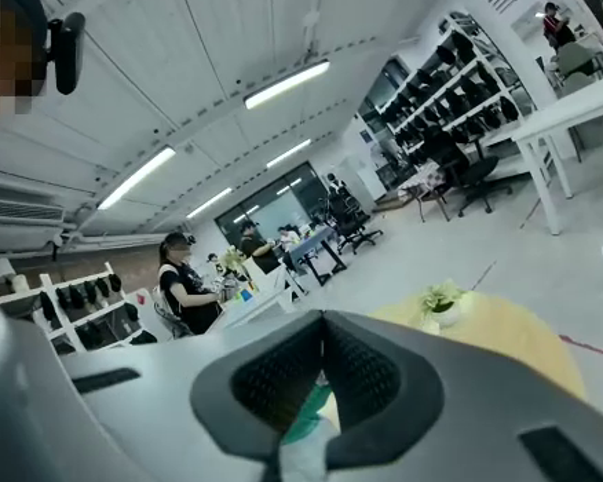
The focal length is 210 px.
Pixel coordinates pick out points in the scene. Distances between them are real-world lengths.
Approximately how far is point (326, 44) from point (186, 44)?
192.1 cm

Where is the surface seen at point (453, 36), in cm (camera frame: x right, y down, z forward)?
(148.5, -198.9, 112.2)

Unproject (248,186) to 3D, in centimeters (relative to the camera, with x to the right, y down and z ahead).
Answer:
(-126.0, -124.8, 471.5)

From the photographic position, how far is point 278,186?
15.539ft

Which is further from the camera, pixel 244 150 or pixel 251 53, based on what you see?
pixel 244 150

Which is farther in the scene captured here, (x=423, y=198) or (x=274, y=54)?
(x=423, y=198)

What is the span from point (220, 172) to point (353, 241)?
3245 millimetres

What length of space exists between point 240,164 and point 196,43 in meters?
3.14

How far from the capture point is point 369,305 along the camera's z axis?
6.577ft

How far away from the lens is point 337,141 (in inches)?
181.43

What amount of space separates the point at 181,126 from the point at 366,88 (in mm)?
3895

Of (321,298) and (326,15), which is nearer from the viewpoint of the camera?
(326,15)

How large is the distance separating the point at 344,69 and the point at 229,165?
3.12 m

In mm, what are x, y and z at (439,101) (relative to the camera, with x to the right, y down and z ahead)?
(1716, -1708, 1882)

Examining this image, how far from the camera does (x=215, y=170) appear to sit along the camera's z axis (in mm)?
4069

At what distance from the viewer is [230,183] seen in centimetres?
458.1

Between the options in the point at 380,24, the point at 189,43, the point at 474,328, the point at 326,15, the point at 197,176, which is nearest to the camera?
the point at 474,328

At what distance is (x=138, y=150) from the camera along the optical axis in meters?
2.18

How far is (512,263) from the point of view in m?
1.03

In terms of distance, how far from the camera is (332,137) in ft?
15.09

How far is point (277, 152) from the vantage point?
4.53 m

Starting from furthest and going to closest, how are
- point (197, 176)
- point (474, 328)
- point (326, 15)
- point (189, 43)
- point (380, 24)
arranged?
1. point (197, 176)
2. point (380, 24)
3. point (326, 15)
4. point (189, 43)
5. point (474, 328)

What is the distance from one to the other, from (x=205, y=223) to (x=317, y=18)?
179.60 inches
